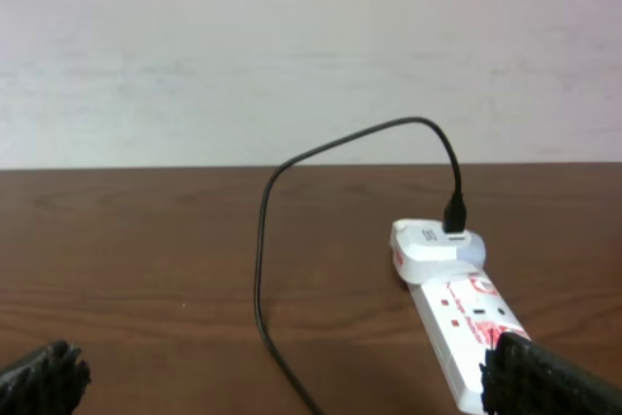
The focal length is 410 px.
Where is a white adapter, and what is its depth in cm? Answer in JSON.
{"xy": [437, 258], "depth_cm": 32.7}
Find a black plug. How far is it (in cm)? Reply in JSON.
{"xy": [454, 220], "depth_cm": 33.7}
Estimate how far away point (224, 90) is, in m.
0.56
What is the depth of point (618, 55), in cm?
52.7
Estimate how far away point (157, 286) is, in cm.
38.1
